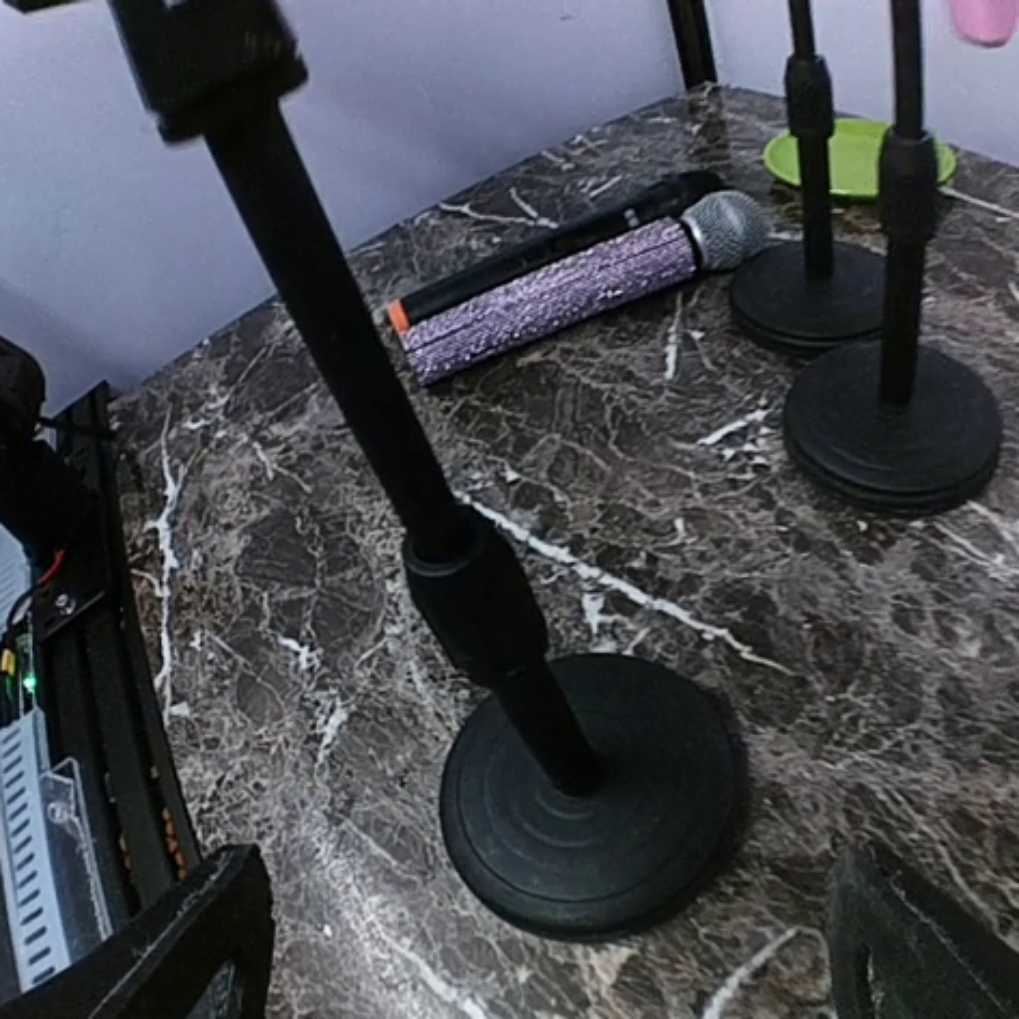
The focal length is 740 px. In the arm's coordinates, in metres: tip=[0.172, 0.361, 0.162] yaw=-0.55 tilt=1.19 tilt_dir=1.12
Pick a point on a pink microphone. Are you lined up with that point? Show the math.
Pink microphone: at (985, 31)
Where the gripper would land if lowered vertically: (658, 989)
Offset right in the picture ≈ 0.137 m
Offset up in the picture ≈ 0.174 m
Picture right, in the arm's axes = (cos(yaw), sin(yaw)) = (cos(-0.55), sin(-0.55)) = (0.853, -0.523)
Picture up, in the arm's axes = (-sin(yaw), cos(yaw)) = (0.523, 0.853)
Move = offset right × picture right + offset up × picture up = 0.137 × (0.853, -0.523) + 0.174 × (0.523, 0.853) = (0.208, 0.077) m
Target = tip + move = (0.172, 0.361) + (0.208, 0.077) = (0.380, 0.438) m
Distance to move = √(0.208² + 0.077²) = 0.222 m
Lined up (within 0.02 m)? 0.222 ≥ 0.02, so no
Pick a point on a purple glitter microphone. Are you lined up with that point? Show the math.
Purple glitter microphone: at (722, 231)
Where the gripper would land if lowered vertically: (658, 989)
Offset right in the picture ≈ 0.081 m
Offset up in the picture ≈ 0.380 m
Picture right, in the arm's axes = (cos(yaw), sin(yaw)) = (cos(-0.55), sin(-0.55)) = (0.853, -0.523)
Picture up, in the arm's axes = (-sin(yaw), cos(yaw)) = (0.523, 0.853)
Move = offset right × picture right + offset up × picture up = 0.081 × (0.853, -0.523) + 0.380 × (0.523, 0.853) = (0.268, 0.282) m
Target = tip + move = (0.172, 0.361) + (0.268, 0.282) = (0.440, 0.643) m
Distance to move = √(0.268² + 0.282²) = 0.389 m
Lined up (within 0.02 m)? 0.389 ≥ 0.02, so no
